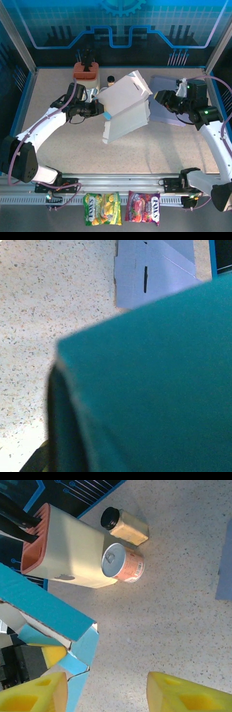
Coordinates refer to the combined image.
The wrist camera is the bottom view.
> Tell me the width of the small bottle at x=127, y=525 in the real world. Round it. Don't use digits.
Five centimetres.
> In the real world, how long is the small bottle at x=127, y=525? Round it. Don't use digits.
Eleven centimetres.
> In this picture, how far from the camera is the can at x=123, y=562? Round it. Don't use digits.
Forty-two centimetres.
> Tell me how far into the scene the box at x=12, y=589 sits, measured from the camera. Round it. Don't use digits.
Twelve centimetres.
